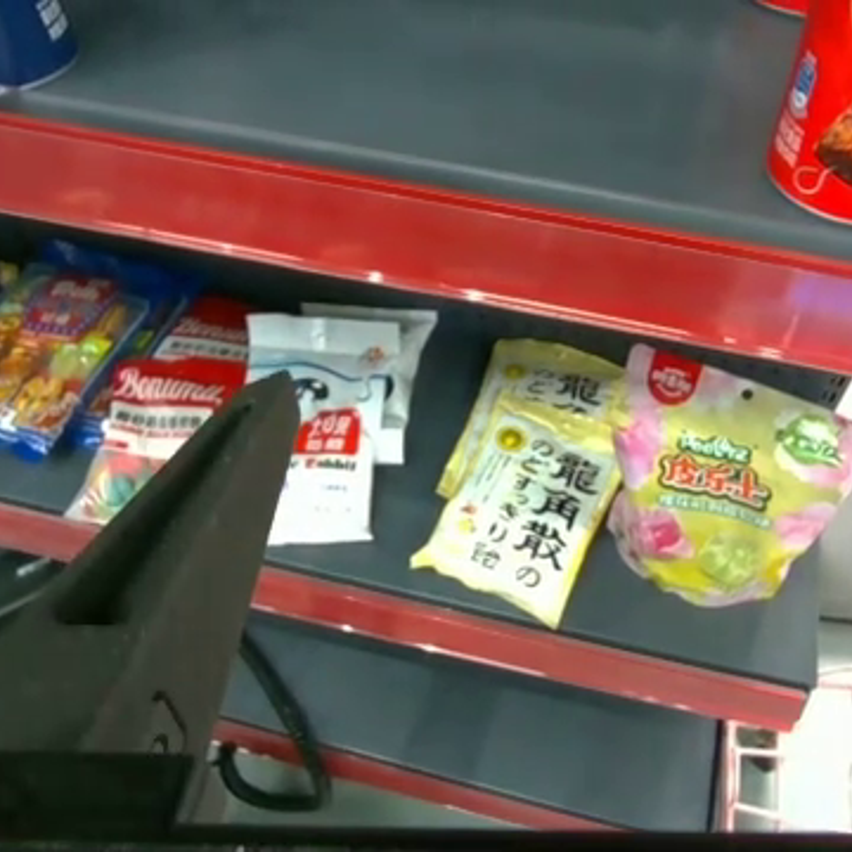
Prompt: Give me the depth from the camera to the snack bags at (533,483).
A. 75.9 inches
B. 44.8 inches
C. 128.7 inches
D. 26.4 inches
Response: D. 26.4 inches

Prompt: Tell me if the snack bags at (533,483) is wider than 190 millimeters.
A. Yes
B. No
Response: B. No

